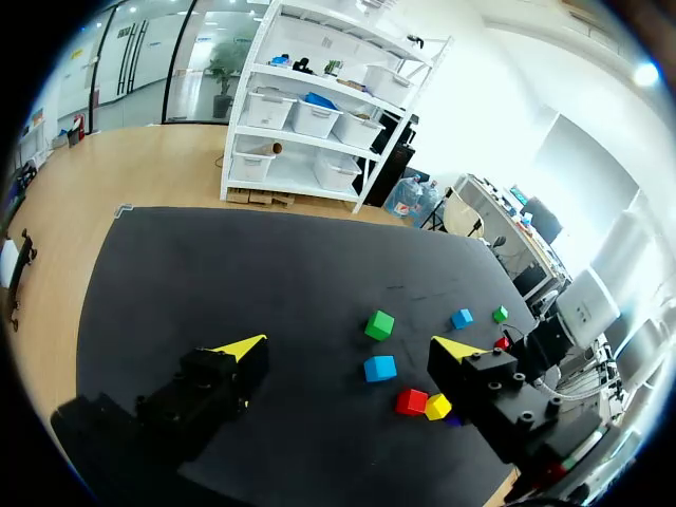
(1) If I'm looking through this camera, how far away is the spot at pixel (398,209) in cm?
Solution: Approx. 213.4cm
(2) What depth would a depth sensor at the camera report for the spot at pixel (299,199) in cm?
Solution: Approx. 174.8cm
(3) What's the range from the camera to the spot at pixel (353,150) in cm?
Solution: Approx. 144.4cm
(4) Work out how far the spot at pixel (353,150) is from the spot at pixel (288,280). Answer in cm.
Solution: Approx. 137.8cm
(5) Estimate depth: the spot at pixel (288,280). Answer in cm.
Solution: Approx. 32.6cm
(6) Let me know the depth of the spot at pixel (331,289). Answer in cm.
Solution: Approx. 34.9cm
